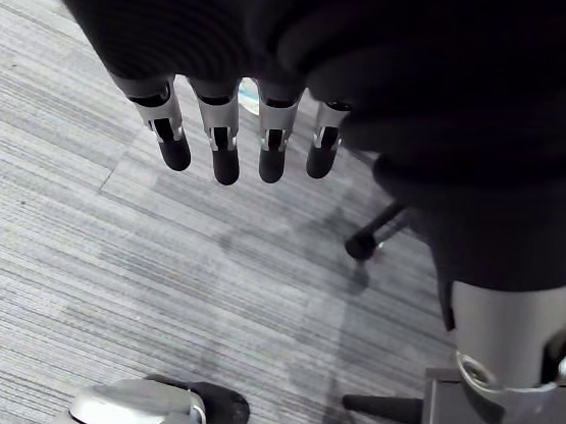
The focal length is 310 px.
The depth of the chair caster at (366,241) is 71.5 cm.
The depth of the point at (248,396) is 55.0 cm.
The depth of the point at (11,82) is 64.1 cm.
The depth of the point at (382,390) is 62.9 cm.
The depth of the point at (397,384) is 64.3 cm.
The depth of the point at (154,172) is 65.9 cm.
